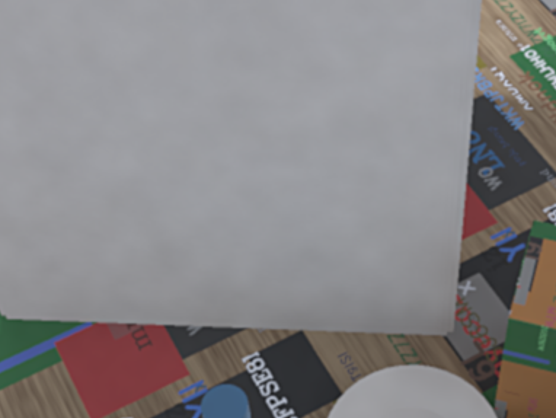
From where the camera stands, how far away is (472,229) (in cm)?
109.4

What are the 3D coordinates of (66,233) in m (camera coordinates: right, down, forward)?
(-0.171, 0.020, 0.956)

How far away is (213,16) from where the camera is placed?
0.74 metres

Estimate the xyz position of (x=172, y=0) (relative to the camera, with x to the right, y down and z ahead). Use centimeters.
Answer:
(-6.6, -13.1, 73.5)

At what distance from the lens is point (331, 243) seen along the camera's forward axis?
0.93 meters

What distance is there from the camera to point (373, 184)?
86.3 cm

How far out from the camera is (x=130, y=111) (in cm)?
82.5

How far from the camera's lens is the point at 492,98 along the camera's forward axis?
46.96 inches

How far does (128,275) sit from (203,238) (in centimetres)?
9.3

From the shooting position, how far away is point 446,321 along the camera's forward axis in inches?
39.66

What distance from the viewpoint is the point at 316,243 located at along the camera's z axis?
933 mm

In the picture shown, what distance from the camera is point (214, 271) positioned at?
0.98 metres

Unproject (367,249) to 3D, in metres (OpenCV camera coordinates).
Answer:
(0.072, 0.033, 0.932)
